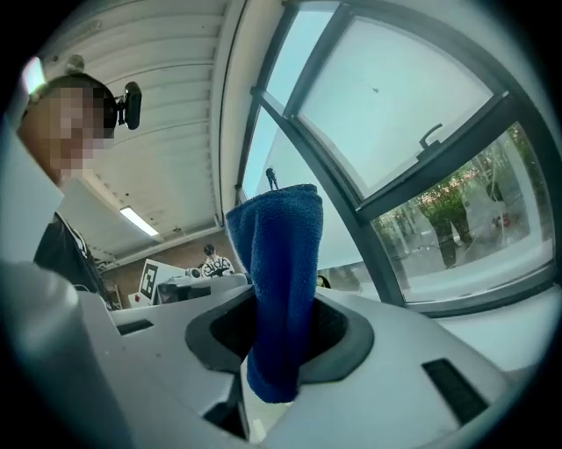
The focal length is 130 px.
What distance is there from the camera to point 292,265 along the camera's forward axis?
80 millimetres

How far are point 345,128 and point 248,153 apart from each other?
4.628 feet

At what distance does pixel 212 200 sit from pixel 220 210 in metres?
0.39

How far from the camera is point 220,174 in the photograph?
200.3 cm

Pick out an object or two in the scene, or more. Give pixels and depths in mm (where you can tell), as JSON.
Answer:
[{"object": "cloth", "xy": [278, 263], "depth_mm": 80}, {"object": "glass", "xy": [395, 105]}]

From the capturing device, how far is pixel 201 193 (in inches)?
98.84

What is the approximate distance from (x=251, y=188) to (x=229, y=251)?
236.1cm

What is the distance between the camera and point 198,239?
353.2 cm

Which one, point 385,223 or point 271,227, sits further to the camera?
point 385,223

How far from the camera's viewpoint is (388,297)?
53.9cm

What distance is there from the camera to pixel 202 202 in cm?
275.9

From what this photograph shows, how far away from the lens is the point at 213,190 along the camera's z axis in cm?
250.2

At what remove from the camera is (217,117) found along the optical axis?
1.20 m

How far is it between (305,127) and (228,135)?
1125mm

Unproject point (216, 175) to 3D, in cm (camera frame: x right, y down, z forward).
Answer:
(-111.6, -78.1, 208.0)

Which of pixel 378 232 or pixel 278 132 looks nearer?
pixel 378 232

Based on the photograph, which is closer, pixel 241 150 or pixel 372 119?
pixel 372 119

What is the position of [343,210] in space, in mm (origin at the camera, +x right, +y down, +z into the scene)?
(328, -54, 660)
